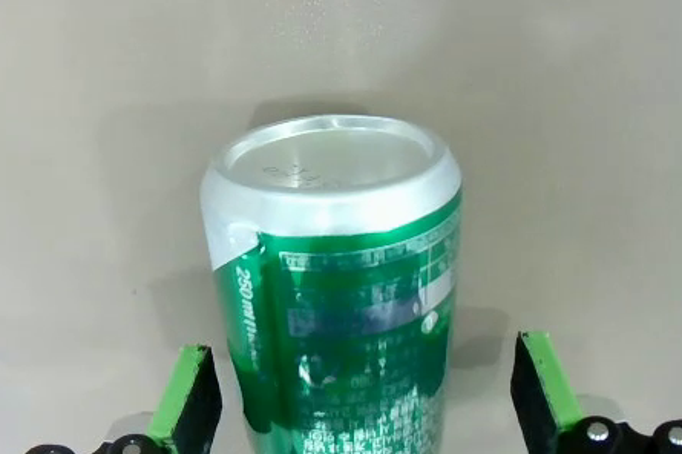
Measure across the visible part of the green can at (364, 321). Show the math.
Physical size ~ 5.0 cm
Opposite edges: (226, 326), (453, 319)
Apparent size = sqrt((453 - 226)**2 + (326 - 319)**2) = 227 px
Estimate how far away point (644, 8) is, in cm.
11.8
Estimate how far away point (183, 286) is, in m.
0.169
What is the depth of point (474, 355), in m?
0.165
